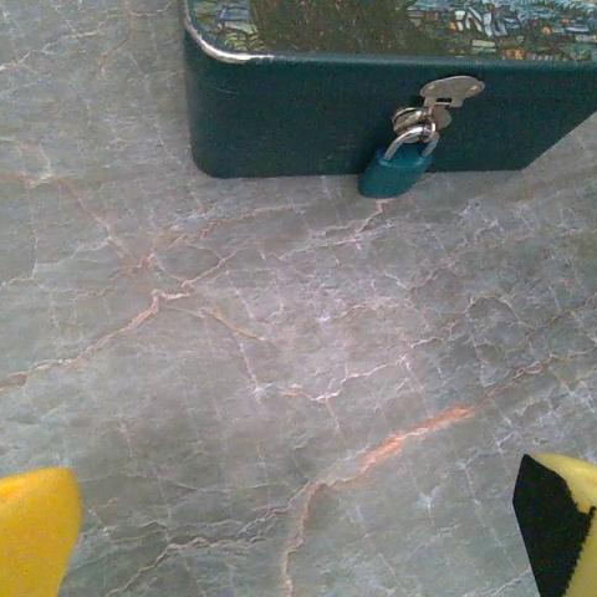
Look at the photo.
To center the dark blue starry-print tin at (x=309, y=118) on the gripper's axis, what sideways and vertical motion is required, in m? In the gripper's own frame, pointing the fingers straight at the dark blue starry-print tin at (x=309, y=118) calls for a shift of 0.004 meters to the right and 0.054 meters up.
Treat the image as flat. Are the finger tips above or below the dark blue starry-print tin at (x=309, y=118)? In the image, the finger tips are below the dark blue starry-print tin at (x=309, y=118).
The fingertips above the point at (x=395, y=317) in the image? No.
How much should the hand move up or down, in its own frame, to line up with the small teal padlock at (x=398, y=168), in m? The up/down move of the end effector in its own frame that lines it up with the small teal padlock at (x=398, y=168) is 0.033 meters up.
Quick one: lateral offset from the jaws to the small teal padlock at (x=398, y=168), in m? 0.041 meters to the right to line up with the small teal padlock at (x=398, y=168).
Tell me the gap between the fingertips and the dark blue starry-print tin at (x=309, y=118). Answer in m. Approximately 0.128 meters.
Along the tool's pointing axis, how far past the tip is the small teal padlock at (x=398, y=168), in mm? 135 millimeters in the pointing direction.
